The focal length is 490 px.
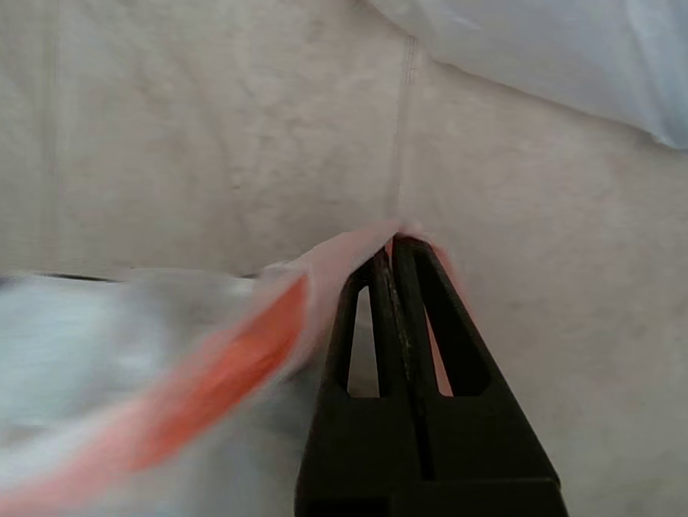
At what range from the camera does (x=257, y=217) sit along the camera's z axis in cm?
38.2

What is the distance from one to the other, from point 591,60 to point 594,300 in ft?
0.51

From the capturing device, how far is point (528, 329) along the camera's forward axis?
0.34 m

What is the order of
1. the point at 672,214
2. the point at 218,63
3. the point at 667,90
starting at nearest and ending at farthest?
the point at 667,90
the point at 672,214
the point at 218,63

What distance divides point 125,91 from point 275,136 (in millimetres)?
149

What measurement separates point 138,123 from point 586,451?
0.43 m

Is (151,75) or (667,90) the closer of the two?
(667,90)

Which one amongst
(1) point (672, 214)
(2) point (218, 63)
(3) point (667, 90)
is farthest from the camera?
(2) point (218, 63)

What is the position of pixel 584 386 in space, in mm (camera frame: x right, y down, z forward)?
(170, 90, 337)

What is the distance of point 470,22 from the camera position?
0.913 feet

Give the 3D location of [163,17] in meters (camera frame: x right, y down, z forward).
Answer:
(-0.146, -0.195, 0.395)

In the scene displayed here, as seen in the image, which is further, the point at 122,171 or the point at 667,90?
the point at 122,171

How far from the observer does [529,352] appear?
34.3 cm

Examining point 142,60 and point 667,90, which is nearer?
point 667,90

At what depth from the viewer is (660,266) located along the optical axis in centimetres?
31.7

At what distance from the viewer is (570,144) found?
0.32 m

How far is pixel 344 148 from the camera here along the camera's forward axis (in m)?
0.36

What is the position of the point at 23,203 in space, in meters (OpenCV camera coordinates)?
(-0.293, -0.050, 0.447)

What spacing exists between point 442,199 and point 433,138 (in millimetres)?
43

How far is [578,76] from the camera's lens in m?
0.28

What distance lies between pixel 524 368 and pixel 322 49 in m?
0.27

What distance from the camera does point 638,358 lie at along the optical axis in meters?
0.33

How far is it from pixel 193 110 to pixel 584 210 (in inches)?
12.01
